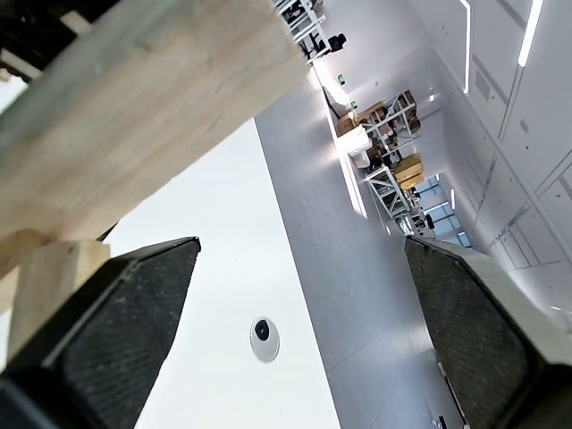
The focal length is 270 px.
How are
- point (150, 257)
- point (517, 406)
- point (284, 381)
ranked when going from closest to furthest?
point (517, 406), point (150, 257), point (284, 381)

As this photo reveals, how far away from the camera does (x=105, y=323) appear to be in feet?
0.17

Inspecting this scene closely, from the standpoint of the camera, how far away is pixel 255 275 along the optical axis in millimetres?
392

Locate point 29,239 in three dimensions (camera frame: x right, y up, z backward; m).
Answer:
(-0.088, -0.004, -0.089)

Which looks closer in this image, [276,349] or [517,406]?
[517,406]

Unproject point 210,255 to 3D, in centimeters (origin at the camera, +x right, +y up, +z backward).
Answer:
(-10.8, -3.4, -33.5)

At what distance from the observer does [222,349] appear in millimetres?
295

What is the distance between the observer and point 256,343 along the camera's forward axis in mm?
339

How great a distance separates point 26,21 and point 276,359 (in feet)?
1.21

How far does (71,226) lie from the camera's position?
0.10m

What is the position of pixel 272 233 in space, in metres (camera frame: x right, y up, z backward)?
(-0.045, -0.010, -0.479)

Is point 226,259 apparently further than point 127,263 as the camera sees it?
Yes

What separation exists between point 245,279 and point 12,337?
0.970ft

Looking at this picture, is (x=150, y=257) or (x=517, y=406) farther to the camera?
(x=150, y=257)

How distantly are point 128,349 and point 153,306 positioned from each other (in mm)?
12

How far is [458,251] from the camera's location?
7.3cm

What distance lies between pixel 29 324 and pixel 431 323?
0.12m

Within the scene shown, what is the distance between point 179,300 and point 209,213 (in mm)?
296

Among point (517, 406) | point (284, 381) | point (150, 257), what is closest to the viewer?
point (517, 406)

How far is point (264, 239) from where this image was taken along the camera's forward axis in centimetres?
45.3

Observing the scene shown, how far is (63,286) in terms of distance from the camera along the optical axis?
0.264 ft

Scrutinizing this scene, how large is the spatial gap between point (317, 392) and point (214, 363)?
0.649 ft

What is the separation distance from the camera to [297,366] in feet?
1.27
